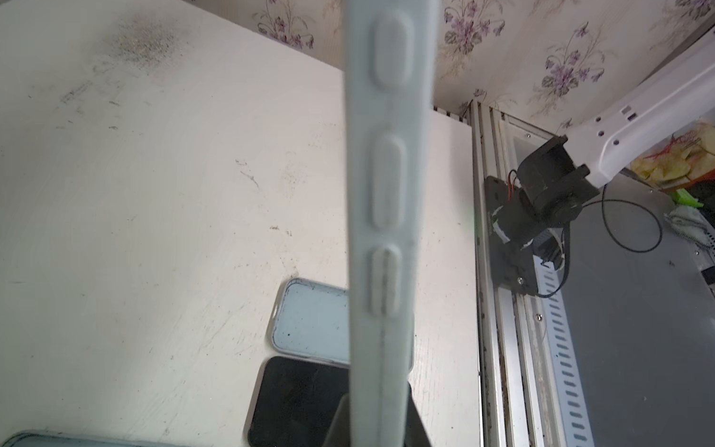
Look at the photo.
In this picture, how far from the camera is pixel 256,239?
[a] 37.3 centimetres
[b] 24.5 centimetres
[a] 37.3 centimetres
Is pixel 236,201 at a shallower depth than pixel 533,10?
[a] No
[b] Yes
[b] Yes
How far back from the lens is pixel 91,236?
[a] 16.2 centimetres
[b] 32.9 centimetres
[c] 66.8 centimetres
[b] 32.9 centimetres
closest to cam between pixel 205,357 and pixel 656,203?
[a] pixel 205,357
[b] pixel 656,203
[a] pixel 205,357
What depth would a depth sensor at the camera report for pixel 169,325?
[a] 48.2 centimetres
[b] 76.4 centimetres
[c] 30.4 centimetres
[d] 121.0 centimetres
[c] 30.4 centimetres
